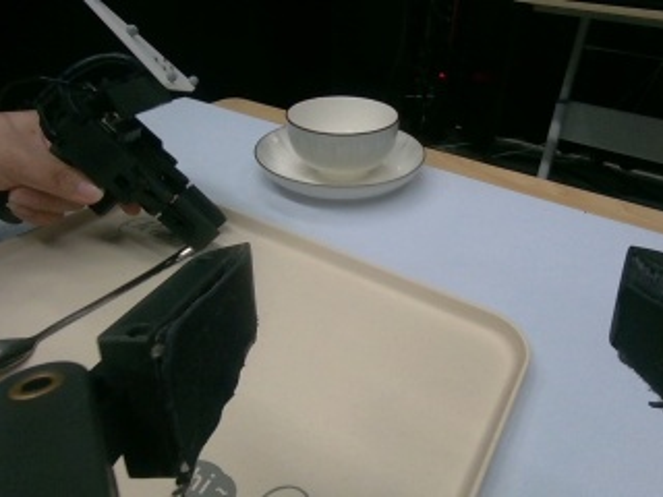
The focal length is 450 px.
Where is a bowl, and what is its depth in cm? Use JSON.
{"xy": [330, 135], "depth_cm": 40.8}
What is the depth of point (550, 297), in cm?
34.7
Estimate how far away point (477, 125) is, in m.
2.106
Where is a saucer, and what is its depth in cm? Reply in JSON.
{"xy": [280, 158], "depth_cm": 49.2}
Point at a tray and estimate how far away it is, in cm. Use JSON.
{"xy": [365, 411], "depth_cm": 25.2}
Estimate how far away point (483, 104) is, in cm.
204.9
